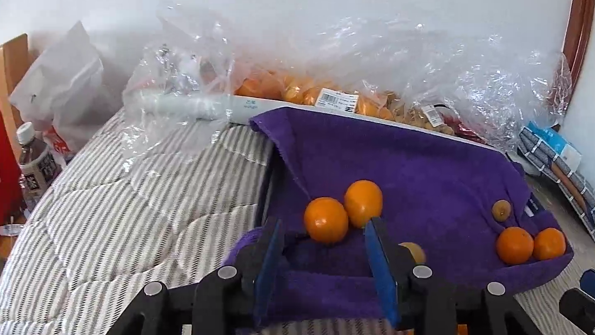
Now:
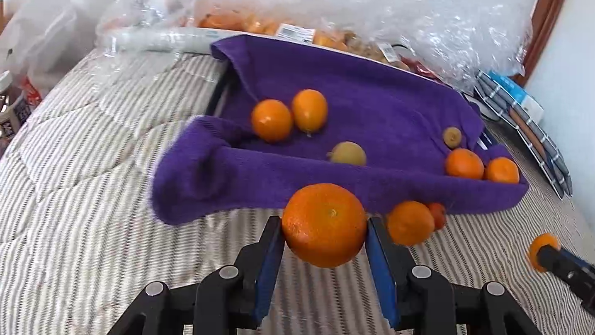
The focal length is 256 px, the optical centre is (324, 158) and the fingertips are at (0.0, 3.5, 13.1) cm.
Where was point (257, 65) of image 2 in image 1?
[303, 146]
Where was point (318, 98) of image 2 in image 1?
[373, 189]
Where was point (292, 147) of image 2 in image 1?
[349, 246]
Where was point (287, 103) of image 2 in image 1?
[341, 198]
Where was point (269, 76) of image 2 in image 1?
[316, 158]
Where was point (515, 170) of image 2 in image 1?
[562, 240]
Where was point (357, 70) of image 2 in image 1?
[404, 142]
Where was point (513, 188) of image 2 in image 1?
[560, 260]
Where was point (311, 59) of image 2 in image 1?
[358, 134]
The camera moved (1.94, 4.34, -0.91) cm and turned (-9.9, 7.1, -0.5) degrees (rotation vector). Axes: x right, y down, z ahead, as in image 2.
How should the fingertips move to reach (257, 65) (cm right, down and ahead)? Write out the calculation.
Same point in image 1: (303, 146)
Lens distortion: too large to triangulate
Estimated depth ~ 26.6 cm
Right of the camera ~ -7.5 cm
Down from the camera ~ -10.5 cm
From the fingertips = (right, down, depth) - fingertips = (-7.5, -10.5, 26.6) - (0.0, 3.5, 13.1) = (-7.5, -14.0, 13.5) cm
Between the fingers? no
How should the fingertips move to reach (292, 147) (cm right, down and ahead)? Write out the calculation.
Same point in image 1: (349, 246)
Lens distortion: too large to triangulate
Estimated depth ~ 20.1 cm
Right of the camera = (x - centre x) * depth / focal length = (292 - 324) * 20.1 / 256 = -2.5 cm
Down from the camera = (y - centre y) * depth / focal length = (147 - 158) * 20.1 / 256 = -0.9 cm
From the fingertips = (right, down, depth) - fingertips = (-2.5, -0.9, 20.1) - (0.0, 3.5, 13.1) = (-2.5, -4.4, 7.0) cm
Between the fingers? no
